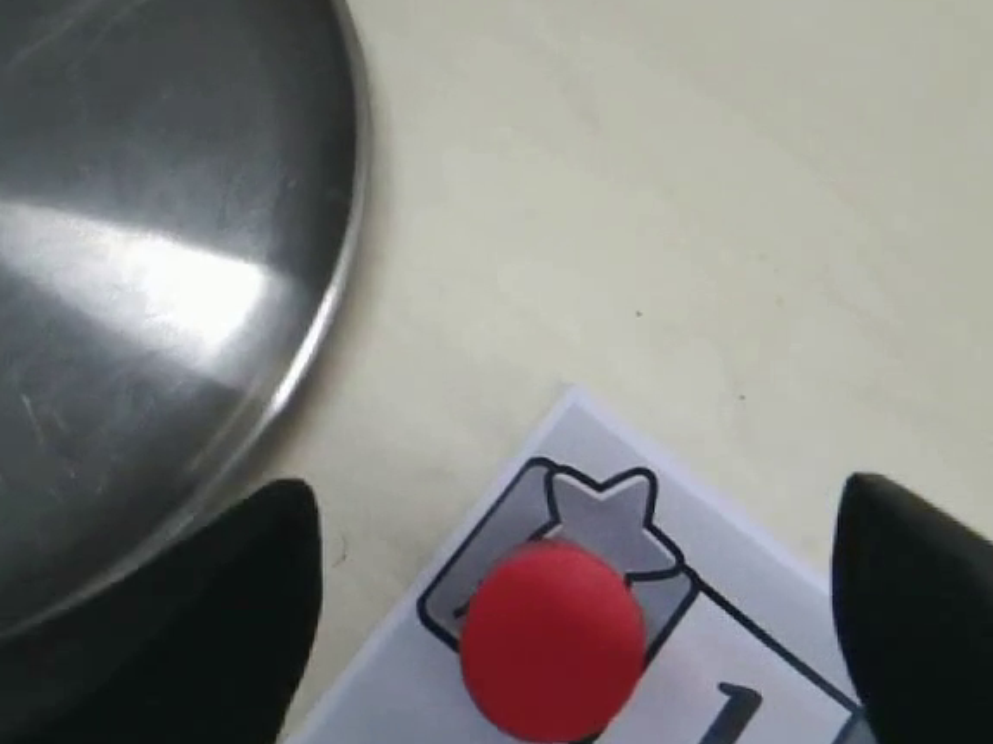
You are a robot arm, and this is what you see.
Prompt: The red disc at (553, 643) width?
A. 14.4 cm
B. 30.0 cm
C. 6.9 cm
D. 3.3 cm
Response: D

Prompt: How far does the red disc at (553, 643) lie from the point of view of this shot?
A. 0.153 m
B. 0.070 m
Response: A

